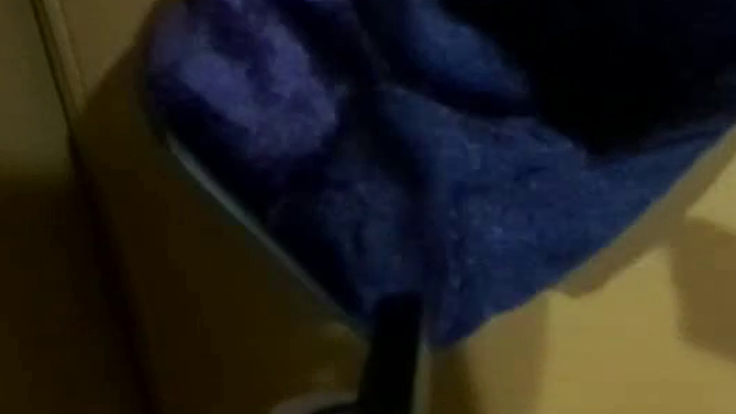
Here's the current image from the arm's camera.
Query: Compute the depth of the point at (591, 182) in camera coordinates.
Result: Close to 8.4 in.
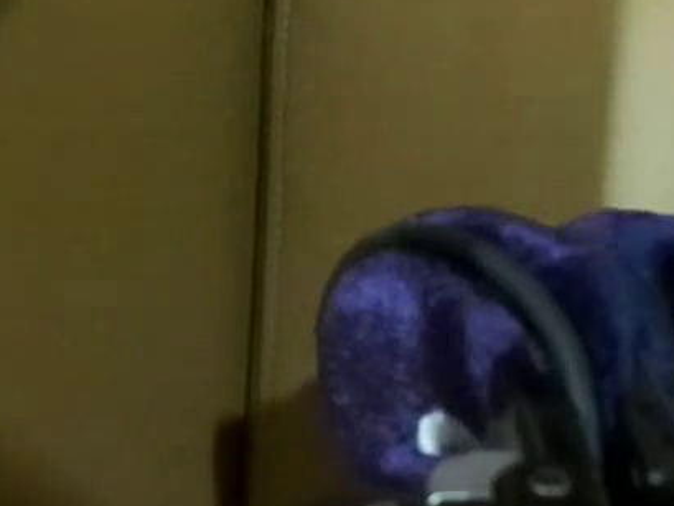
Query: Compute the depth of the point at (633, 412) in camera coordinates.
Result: Close to 5.9 in.
